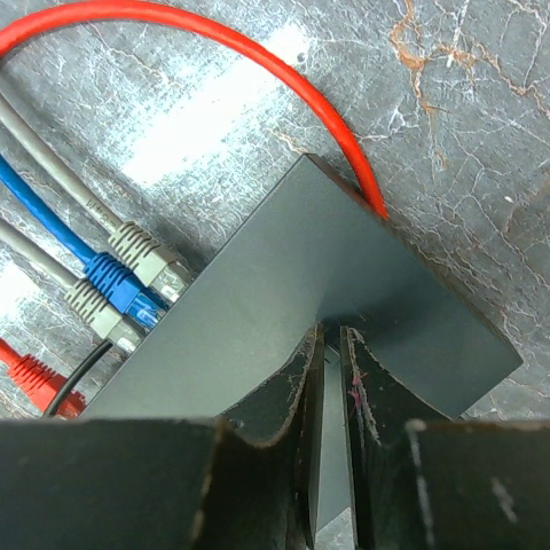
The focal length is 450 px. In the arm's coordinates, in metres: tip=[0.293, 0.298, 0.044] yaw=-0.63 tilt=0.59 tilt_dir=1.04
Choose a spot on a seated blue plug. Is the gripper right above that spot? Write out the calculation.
Seated blue plug: pixel (118, 287)
Where the gripper would land: (334, 335)
Gap right in the picture ≈ -0.080 m
Gap up in the picture ≈ 0.012 m
Picture right, in the arm's axes = (cos(yaw), sin(yaw)) = (cos(-0.63), sin(-0.63)) = (0.808, -0.589)
Picture up, in the arm's axes = (-sin(yaw), cos(yaw)) = (0.589, 0.808)
Move = gap right × picture right + gap up × picture up = -0.080 × (0.808, -0.589) + 0.012 × (0.589, 0.808) = (-0.058, 0.057) m
Target = tip + move = (0.293, 0.298) + (-0.058, 0.057) = (0.235, 0.355) m
Length of the move = √((-0.058)² + 0.057²) = 0.081 m
Lined up (within 0.02 m)? 0.081 ≥ 0.02, so no
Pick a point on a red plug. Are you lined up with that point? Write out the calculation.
Red plug: pixel (38, 372)
Where the gripper would land: (334, 335)
Gap right in the picture ≈ -0.121 m
Gap up in the picture ≈ -0.025 m
Picture right, in the arm's axes = (cos(yaw), sin(yaw)) = (cos(-0.63), sin(-0.63)) = (0.808, -0.589)
Picture up, in the arm's axes = (-sin(yaw), cos(yaw)) = (0.589, 0.808)
Move = gap right × picture right + gap up × picture up = -0.121 × (0.808, -0.589) + (-0.025) × (0.589, 0.808) = (-0.112, 0.051) m
Target = tip + move = (0.293, 0.298) + (-0.112, 0.051) = (0.181, 0.349) m
Length of the move = √((-0.112)² + 0.051²) = 0.123 m
Lined up (within 0.02 m)? 0.123 ≥ 0.02, so no
